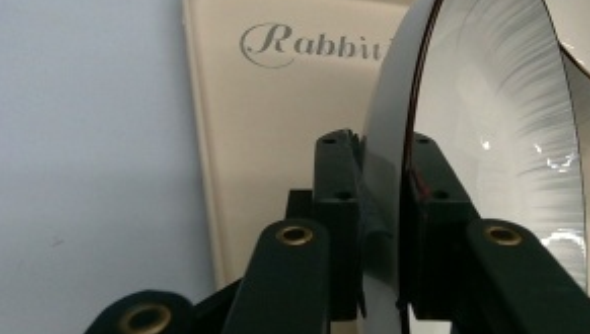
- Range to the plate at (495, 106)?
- 18.2 cm
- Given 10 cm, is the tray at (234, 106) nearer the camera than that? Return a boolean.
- false
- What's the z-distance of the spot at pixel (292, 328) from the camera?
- 5.5 cm
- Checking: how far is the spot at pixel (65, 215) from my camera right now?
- 16.3 cm
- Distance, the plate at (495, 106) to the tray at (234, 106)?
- 11.7 cm
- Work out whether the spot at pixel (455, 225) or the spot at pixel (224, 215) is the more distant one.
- the spot at pixel (224, 215)
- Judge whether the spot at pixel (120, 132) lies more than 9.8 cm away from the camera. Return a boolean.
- true
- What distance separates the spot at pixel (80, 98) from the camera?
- 18.6 cm
